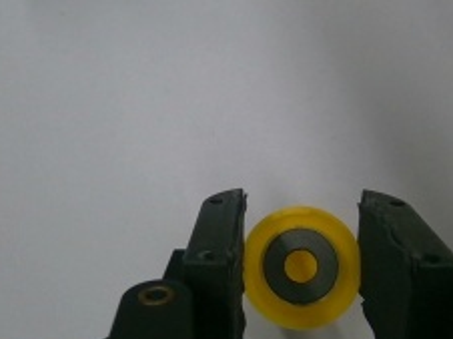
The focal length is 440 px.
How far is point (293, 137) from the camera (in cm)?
15.1
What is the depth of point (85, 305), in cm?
13.4
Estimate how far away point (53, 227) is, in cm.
14.3
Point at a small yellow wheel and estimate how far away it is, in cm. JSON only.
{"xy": [301, 249], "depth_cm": 8.6}
